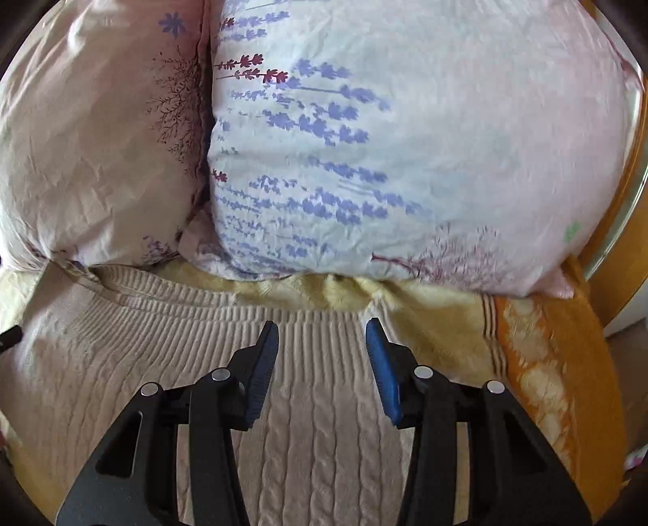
<question>Which of the surface at column 290, row 336 or the sweater near column 308, row 405 is the shorter distance from the camera?</question>
<answer>The sweater near column 308, row 405</answer>
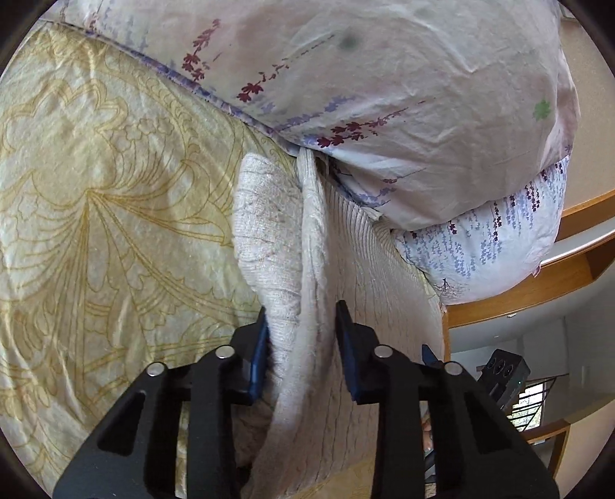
<question>Which of the surface at column 424, row 139 or the surface at column 178, row 202 is the shorter distance from the camera?</question>
<answer>The surface at column 178, row 202</answer>
